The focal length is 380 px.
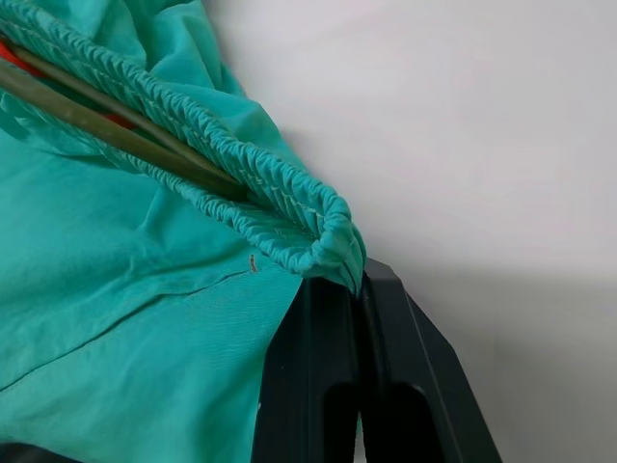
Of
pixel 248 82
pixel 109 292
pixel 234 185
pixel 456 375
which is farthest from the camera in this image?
pixel 248 82

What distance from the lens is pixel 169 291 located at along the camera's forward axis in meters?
0.118

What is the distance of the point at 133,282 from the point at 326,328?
8.2cm

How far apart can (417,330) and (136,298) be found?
9.1 cm

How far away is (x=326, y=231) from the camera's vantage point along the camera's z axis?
0.227ft

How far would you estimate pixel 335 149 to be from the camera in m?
0.150

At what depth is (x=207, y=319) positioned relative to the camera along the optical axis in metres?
0.112

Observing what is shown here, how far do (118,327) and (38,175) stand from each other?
68 millimetres

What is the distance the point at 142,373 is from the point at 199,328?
23 mm

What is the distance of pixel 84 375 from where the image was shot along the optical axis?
0.119m

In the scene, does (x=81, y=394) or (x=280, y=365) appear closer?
(x=280, y=365)

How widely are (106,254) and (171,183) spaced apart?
0.046m

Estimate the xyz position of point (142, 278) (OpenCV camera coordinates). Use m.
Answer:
(-0.052, 0.015, 0.121)

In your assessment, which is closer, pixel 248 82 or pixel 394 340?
pixel 394 340

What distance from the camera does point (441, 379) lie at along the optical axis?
0.060 meters

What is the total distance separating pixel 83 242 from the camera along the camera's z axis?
0.418 ft

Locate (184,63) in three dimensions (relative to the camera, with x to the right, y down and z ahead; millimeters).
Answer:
(-45, -63, 141)

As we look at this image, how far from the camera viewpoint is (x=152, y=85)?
88 mm

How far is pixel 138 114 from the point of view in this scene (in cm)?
9.6

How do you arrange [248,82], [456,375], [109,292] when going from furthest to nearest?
[248,82], [109,292], [456,375]

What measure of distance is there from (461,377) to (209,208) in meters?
0.063

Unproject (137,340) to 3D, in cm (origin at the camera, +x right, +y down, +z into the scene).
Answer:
(-5.2, 3.4, 11.7)

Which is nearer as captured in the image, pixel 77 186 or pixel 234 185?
pixel 234 185
